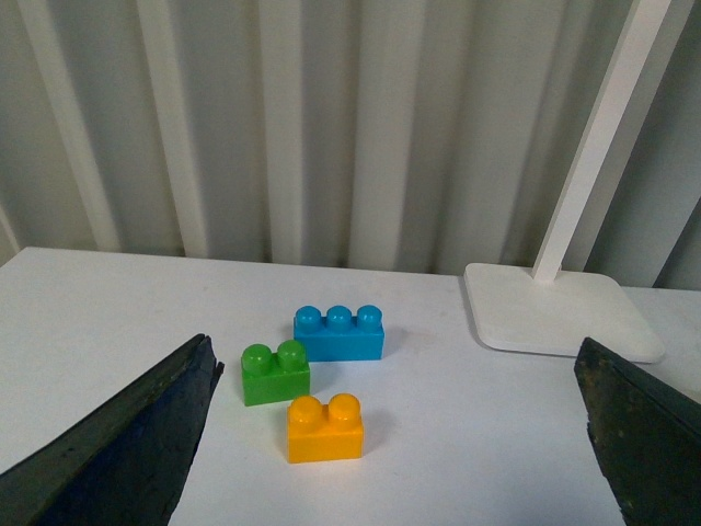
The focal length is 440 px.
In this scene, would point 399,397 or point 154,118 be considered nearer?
point 399,397

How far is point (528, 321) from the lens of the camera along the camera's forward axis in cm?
54.7

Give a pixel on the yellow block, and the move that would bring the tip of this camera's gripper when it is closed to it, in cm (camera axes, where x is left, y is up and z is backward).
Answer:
(325, 431), offset (3.0, -11.7, -26.5)

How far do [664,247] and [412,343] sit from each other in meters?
0.429

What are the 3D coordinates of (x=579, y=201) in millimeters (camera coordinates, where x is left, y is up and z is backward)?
(-286, 85, -539)

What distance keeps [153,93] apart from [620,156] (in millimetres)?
614

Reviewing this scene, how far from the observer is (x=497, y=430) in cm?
42.5

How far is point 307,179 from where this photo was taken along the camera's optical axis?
0.621 metres

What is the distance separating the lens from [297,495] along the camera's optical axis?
36.0 centimetres

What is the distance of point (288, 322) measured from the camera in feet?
1.788

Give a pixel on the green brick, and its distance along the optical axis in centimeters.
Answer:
[275,374], 41.5 centimeters

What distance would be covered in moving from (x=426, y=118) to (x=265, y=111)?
0.215 m

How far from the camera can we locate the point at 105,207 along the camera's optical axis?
65.6 cm

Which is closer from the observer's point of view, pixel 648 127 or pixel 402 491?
pixel 402 491

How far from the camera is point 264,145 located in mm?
624

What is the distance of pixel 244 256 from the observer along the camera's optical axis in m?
0.738

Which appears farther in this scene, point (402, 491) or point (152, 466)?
point (402, 491)

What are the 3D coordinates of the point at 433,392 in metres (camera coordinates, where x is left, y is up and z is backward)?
(-0.089, -0.130, -0.461)

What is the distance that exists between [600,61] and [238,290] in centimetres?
55.6
